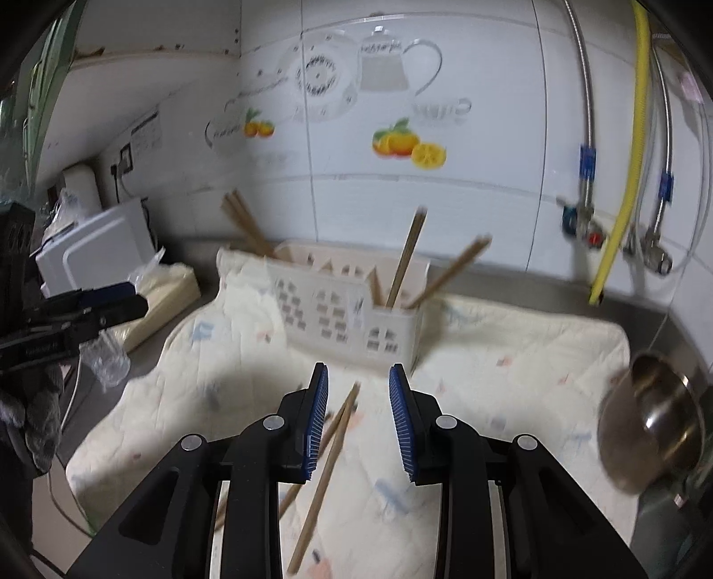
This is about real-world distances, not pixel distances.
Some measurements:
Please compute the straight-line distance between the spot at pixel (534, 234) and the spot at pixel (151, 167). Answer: About 82.6 cm apart.
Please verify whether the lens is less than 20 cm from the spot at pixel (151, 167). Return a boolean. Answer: false
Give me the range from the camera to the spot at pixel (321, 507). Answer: It's about 20.5 cm away.
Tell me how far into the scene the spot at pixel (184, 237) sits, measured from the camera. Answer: About 56.0 cm.
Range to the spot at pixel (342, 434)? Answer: Around 27.4 cm.
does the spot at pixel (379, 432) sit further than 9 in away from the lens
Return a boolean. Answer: true
